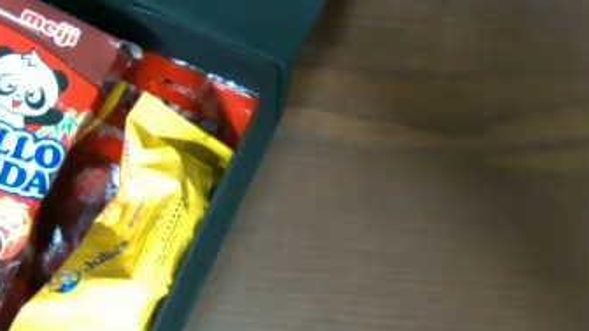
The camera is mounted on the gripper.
Question: What's the depth of the spot at pixel (207, 27) in this frame? Tell me briefly.
Answer: 257 mm.

Question: What's the depth of the spot at pixel (144, 205) in this frame? Tell me briefly.
Answer: 244 mm.

Question: What's the depth of the spot at pixel (72, 302) in this frame? Tell me briefly.
Answer: 238 mm.

Question: What's the depth of the spot at pixel (356, 309) in this frame? Tell me briefly.
Answer: 320 mm.

Question: What's the depth of the spot at pixel (463, 84) in this frame? Tell me briefly.
Answer: 351 mm.

Question: What's the depth of the spot at pixel (106, 16) in this frame? Tell me briefly.
Answer: 286 mm.

